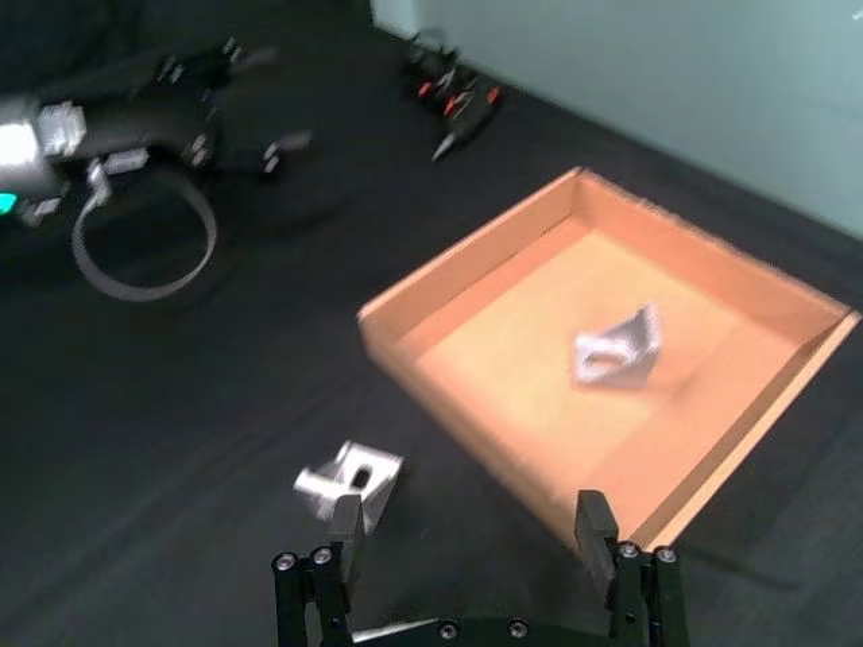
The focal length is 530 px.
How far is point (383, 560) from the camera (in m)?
0.264
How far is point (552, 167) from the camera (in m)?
0.463
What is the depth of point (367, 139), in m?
0.507
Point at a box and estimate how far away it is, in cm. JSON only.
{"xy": [475, 333], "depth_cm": 34.9}
